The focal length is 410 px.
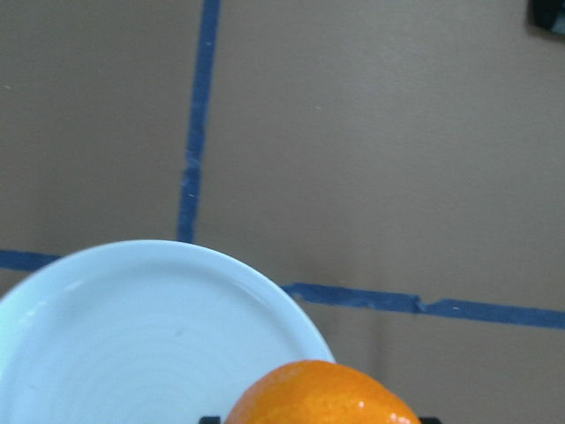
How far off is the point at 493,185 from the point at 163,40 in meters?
0.21

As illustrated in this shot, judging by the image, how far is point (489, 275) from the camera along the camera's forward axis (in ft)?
0.77

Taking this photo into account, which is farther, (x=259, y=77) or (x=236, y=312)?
(x=259, y=77)

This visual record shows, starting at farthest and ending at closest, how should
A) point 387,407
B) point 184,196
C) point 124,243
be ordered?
1. point 184,196
2. point 124,243
3. point 387,407

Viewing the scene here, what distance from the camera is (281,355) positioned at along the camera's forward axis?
21.4 cm

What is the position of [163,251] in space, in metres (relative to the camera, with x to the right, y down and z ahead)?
(-0.061, 0.021, 0.207)

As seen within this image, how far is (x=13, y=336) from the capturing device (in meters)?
0.20

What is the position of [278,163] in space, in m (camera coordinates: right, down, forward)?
(-0.003, -0.027, 0.235)

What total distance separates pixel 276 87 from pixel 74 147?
0.12 m

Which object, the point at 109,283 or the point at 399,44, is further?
the point at 399,44

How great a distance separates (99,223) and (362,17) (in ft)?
0.64

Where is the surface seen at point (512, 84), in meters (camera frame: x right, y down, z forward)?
(0.141, -0.078, 0.250)

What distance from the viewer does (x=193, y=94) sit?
0.24m

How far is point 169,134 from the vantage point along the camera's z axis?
9.16 inches

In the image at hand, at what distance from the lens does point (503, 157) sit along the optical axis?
0.24m

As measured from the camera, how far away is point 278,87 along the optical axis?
0.785 feet

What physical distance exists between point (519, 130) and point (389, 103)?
8.1 cm

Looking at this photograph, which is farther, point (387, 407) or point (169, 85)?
point (169, 85)

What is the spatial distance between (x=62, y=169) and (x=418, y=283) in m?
0.21

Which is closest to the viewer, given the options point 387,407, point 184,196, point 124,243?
point 387,407

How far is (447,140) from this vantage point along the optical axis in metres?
0.24

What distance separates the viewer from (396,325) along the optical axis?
0.23 meters

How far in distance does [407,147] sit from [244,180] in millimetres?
98
